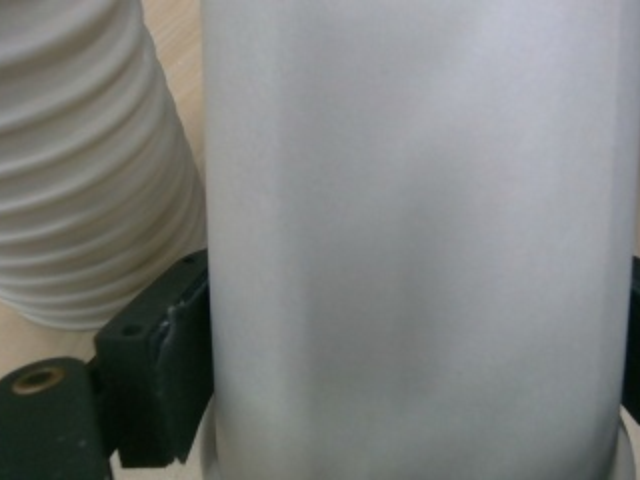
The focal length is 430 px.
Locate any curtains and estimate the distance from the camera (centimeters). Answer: I can't spot any curtains.
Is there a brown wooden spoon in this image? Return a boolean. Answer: false
